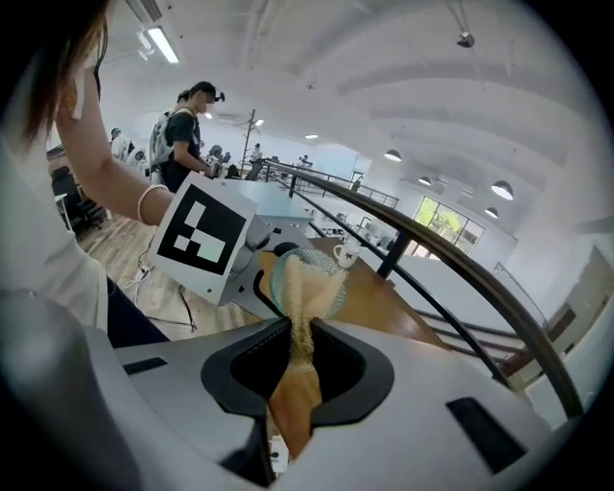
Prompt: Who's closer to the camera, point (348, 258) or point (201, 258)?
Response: point (201, 258)

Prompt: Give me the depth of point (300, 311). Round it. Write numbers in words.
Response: ten centimetres

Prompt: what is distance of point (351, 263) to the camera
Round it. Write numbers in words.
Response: fifty-nine centimetres

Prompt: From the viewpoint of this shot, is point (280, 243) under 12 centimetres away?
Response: no

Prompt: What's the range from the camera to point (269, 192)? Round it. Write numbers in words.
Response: one hundred forty centimetres

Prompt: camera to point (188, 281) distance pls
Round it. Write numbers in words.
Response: eight centimetres

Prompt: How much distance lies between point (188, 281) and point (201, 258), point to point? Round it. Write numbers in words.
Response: two centimetres

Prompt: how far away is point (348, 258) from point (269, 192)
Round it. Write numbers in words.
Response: one hundred fifteen centimetres

